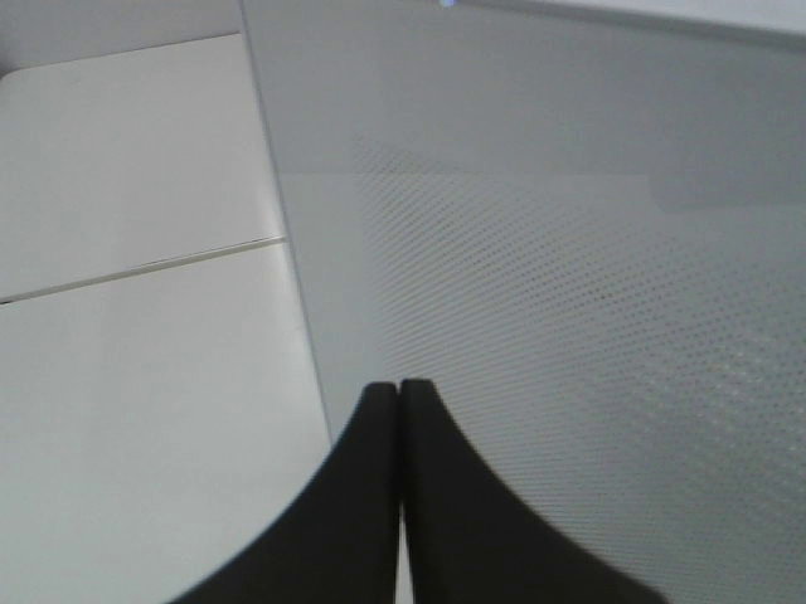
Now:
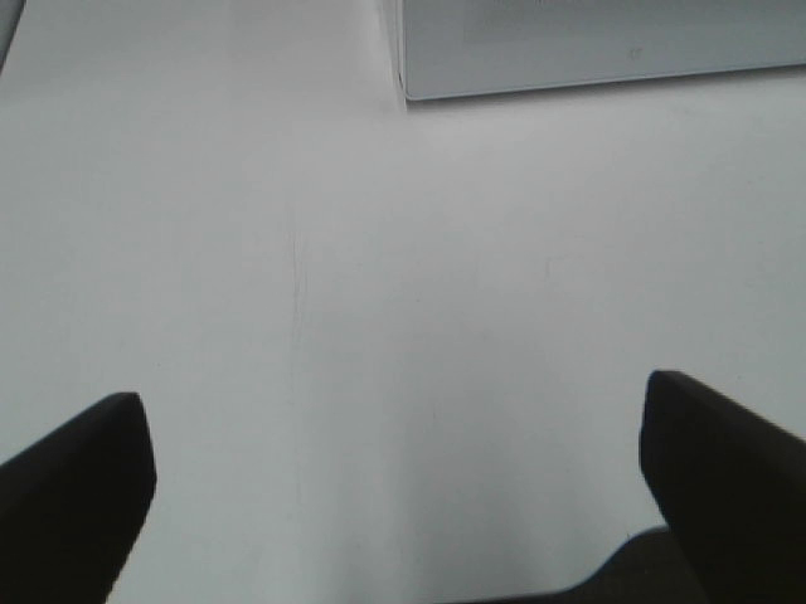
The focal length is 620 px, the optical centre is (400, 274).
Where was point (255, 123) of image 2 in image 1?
[123, 547]
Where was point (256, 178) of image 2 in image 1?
out of view
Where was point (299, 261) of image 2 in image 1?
out of view
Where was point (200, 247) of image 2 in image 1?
out of view
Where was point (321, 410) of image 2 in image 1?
out of view
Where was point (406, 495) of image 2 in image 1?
out of view
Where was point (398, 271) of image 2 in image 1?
out of view
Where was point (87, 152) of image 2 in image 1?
out of view
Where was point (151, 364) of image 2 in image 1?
out of view
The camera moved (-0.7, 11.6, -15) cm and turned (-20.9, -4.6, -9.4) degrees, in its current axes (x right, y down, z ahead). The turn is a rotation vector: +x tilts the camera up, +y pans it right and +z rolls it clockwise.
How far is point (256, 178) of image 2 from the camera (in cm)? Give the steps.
Match in image 1: out of view, so can't triangulate
Depth ≈ 48.2 cm
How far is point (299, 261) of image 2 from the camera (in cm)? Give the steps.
Match in image 1: out of view, so can't triangulate
Depth ≈ 44.0 cm
